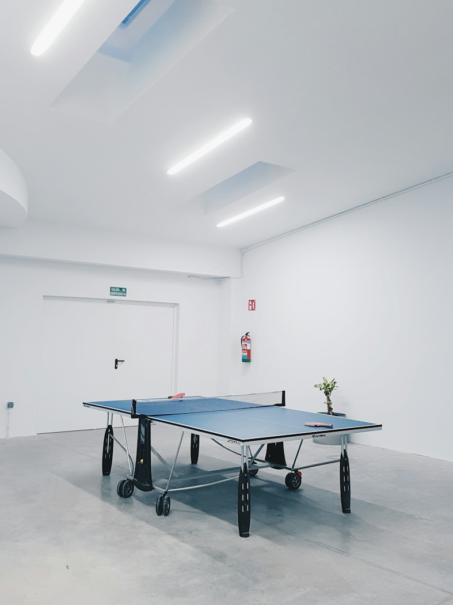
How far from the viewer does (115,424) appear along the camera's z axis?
915cm

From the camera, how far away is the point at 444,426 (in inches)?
239

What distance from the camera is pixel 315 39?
11.8 ft

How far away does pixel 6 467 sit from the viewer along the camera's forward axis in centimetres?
561

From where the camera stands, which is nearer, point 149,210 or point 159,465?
point 159,465

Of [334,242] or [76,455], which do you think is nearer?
[76,455]

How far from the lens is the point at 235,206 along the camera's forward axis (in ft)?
24.7

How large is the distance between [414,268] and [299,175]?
201 centimetres

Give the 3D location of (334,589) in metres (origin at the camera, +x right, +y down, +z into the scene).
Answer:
(0.60, 1.59, 2.75)

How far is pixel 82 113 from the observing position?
185 inches

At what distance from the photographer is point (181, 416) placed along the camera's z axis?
4.27 meters

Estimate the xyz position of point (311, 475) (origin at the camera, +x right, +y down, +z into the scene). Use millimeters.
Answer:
(931, 1885, 5411)

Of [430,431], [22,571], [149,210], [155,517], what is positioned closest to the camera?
[22,571]

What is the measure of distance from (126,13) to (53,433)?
666cm

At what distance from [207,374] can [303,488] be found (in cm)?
550

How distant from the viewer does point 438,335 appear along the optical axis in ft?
20.5

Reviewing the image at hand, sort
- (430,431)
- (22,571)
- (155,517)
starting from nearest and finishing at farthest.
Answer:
(22,571), (155,517), (430,431)

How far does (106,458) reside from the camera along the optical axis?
5218 millimetres

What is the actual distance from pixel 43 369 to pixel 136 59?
5510 millimetres

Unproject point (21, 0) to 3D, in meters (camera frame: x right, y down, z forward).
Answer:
(-1.33, -1.96, 3.22)

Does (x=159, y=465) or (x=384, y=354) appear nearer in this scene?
(x=159, y=465)

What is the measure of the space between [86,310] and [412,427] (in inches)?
223

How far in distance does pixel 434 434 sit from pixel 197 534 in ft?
12.6
